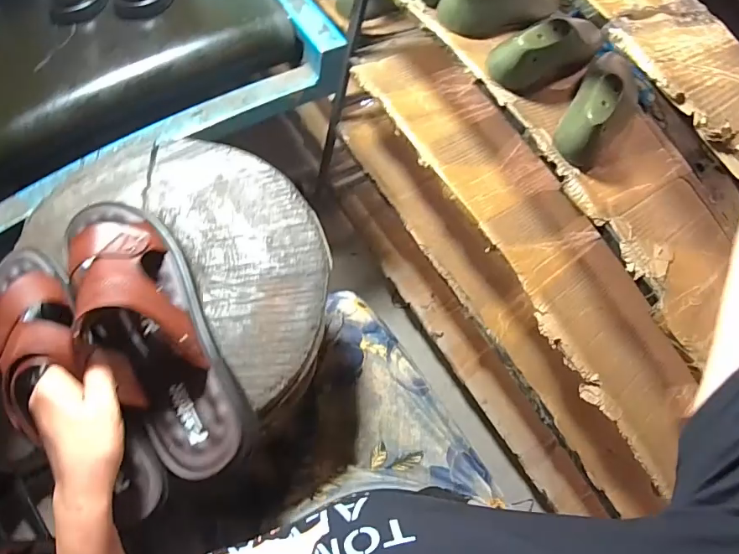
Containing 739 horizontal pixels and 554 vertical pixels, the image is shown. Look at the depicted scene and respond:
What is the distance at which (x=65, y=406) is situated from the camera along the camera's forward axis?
325mm

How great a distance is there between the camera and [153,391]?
406 mm

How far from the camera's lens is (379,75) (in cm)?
86.2

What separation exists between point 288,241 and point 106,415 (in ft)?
0.845

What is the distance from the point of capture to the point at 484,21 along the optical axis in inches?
25.12

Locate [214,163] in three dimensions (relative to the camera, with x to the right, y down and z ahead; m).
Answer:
(-0.173, -0.127, 0.553)

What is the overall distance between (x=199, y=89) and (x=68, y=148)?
0.635ft

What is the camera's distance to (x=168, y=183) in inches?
21.04

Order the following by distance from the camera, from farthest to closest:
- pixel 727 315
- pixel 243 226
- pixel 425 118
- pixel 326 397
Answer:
pixel 425 118 → pixel 326 397 → pixel 243 226 → pixel 727 315

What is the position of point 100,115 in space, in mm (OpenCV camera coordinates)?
(-340, -204, 567)

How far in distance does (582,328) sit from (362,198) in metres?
0.625

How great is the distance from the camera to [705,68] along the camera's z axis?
1.436 ft

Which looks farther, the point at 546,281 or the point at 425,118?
the point at 425,118

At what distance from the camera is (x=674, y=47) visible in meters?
0.442

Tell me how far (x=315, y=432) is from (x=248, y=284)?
0.836ft

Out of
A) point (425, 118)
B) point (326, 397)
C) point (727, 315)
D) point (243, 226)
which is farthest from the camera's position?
point (425, 118)

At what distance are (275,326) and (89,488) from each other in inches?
9.23

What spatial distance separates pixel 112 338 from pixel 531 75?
58.1cm

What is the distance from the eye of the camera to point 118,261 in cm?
40.3

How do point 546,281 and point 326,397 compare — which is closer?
point 326,397

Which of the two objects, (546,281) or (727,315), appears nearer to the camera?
(727,315)

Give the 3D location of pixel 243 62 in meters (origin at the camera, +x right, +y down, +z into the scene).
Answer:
(-0.176, -0.298, 0.660)

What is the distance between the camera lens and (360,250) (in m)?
1.245
